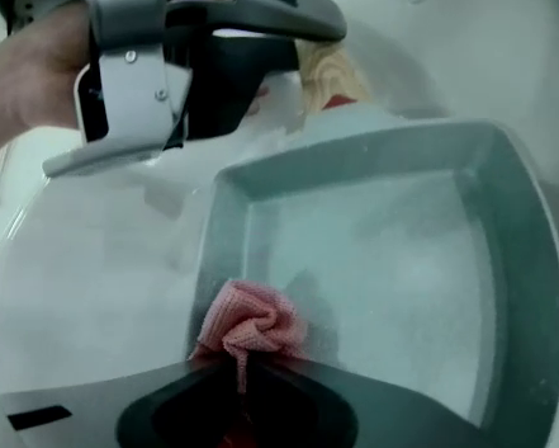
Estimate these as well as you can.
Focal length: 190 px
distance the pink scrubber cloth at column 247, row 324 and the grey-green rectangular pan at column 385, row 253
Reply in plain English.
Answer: About 81 mm, straight-line.
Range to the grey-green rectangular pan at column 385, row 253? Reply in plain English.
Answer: Around 92 mm.
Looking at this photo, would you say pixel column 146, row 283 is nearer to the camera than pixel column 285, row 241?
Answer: no
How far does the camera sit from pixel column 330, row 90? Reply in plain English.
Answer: That's 94 mm.
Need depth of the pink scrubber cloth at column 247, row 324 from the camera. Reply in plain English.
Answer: I'd estimate 92 mm.
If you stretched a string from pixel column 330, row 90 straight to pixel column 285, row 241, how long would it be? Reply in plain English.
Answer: Roughly 88 mm in a straight line.
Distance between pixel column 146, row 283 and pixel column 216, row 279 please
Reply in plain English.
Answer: roughly 117 mm
